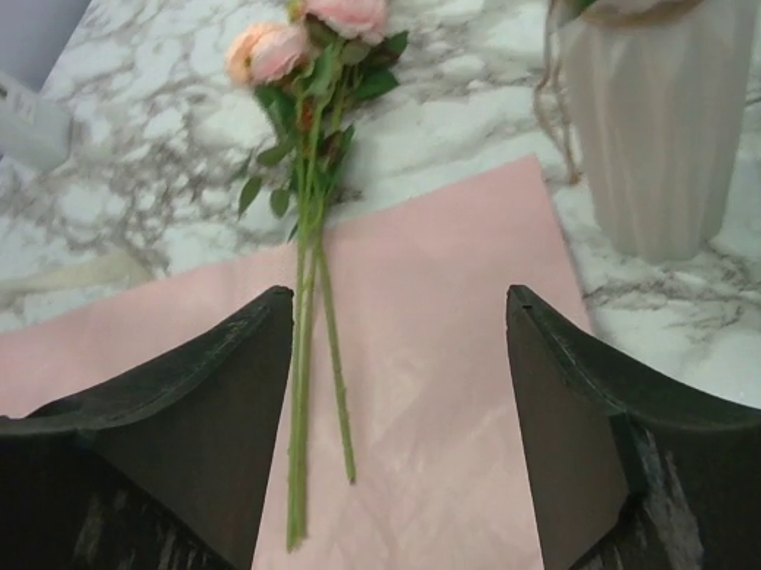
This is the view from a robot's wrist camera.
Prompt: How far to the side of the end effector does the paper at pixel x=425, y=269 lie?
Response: right: 1.0 centimeters

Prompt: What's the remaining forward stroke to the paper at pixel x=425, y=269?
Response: roughly 17.4 centimeters

